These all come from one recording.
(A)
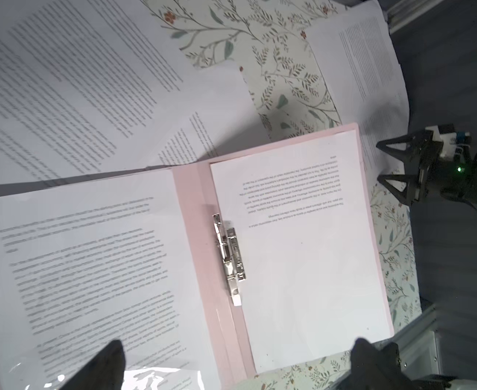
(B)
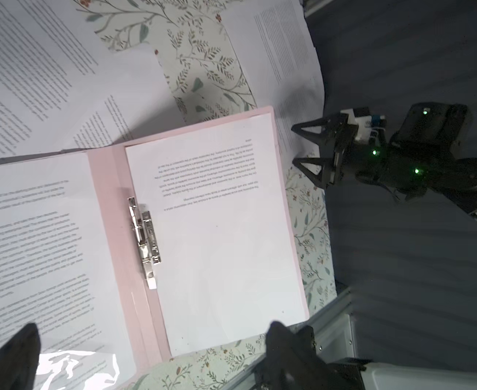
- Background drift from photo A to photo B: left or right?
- left
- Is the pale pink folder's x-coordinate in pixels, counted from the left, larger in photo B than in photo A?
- no
